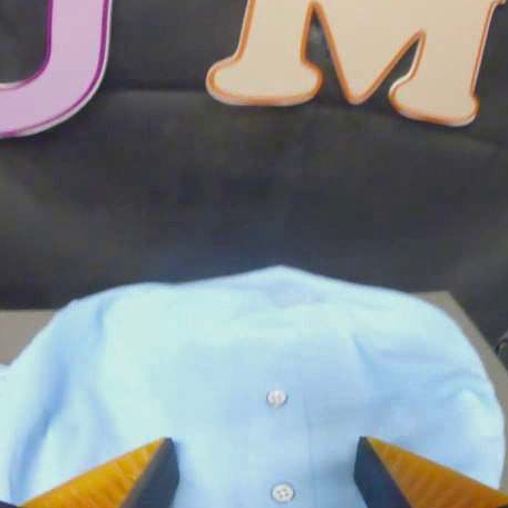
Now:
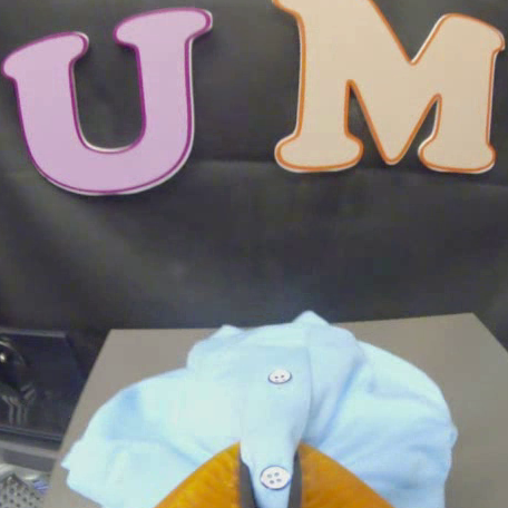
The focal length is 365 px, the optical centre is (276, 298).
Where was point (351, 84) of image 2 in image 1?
[315, 6]
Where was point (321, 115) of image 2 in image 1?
[271, 37]
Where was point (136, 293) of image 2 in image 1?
[40, 255]
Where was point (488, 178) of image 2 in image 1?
[466, 132]
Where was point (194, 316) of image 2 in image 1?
[111, 275]
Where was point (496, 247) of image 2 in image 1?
[465, 210]
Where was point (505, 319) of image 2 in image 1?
[468, 283]
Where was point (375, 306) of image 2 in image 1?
[325, 265]
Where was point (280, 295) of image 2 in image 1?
[214, 250]
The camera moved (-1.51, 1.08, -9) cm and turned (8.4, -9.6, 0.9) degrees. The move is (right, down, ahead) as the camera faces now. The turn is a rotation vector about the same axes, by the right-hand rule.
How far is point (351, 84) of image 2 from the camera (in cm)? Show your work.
Same point in image 1: (315, 6)
Lens distortion: too large to triangulate
Depth by eye ~ 34.7 cm
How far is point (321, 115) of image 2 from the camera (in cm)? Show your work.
Same point in image 1: (271, 37)
Lens distortion: too large to triangulate
Depth by eye ~ 37.3 cm
